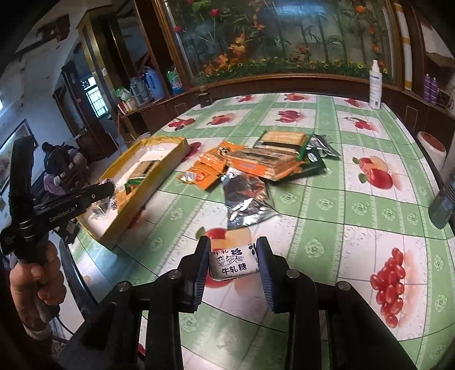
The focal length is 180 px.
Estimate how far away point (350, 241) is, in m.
0.165
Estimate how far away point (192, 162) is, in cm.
36.0
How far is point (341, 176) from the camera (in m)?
0.234
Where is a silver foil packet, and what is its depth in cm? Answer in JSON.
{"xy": [245, 193], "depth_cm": 22.9}
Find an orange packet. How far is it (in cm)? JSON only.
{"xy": [213, 158], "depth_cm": 30.9}
